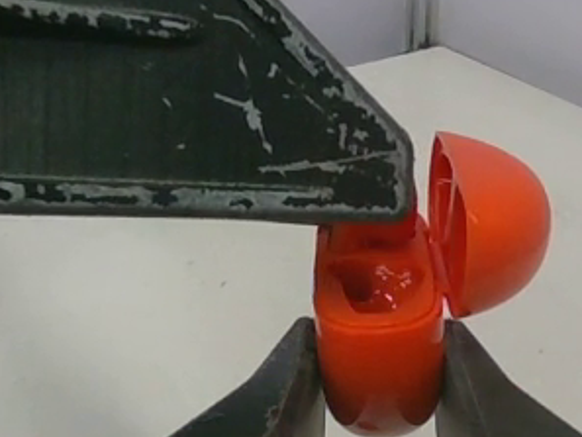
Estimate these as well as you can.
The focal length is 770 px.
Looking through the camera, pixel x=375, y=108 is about 11 centimeters away.
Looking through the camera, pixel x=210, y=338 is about 46 centimeters away.
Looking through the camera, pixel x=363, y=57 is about 96 centimeters away.
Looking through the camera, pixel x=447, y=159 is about 12 centimeters away.
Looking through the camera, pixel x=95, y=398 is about 43 centimeters away.
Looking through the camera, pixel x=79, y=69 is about 10 centimeters away.
